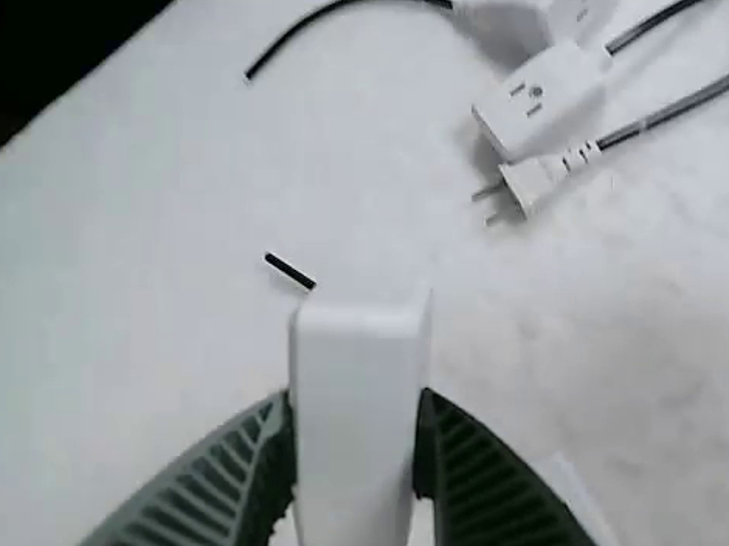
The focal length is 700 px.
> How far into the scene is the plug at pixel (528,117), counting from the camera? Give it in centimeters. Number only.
26.4
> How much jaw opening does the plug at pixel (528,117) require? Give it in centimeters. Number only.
3.0
